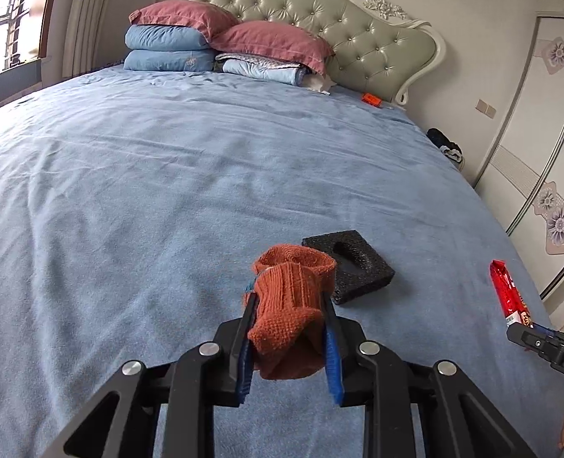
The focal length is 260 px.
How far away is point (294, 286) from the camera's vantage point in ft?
0.341

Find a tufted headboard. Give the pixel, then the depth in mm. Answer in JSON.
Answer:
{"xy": [351, 39], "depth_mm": 1282}

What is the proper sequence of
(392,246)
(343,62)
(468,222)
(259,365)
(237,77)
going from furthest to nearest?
(343,62), (237,77), (468,222), (392,246), (259,365)

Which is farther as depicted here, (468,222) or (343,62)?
(343,62)

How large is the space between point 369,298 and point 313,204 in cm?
14.1

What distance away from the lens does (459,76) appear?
1305 millimetres

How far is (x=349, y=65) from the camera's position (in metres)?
1.384

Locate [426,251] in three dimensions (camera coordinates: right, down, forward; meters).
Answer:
(0.181, 0.028, 0.290)

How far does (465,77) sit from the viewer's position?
1295 millimetres

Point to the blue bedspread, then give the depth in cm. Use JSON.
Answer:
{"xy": [162, 191], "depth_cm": 27.2}

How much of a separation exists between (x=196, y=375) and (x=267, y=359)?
3.1 centimetres

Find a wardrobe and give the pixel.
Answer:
(562, 145)

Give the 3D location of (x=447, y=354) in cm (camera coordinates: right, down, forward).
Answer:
(14.6, 11.0, 17.4)

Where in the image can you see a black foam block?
[349, 265]

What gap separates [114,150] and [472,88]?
215.2 centimetres

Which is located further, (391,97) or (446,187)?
(391,97)

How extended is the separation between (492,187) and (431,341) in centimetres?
202.7

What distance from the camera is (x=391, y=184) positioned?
419 millimetres

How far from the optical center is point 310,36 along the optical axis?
1.052 m

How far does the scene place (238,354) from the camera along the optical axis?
0.075 meters

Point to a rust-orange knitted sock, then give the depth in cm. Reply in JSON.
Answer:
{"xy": [288, 288], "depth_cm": 10.2}

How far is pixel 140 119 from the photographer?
1.421 feet
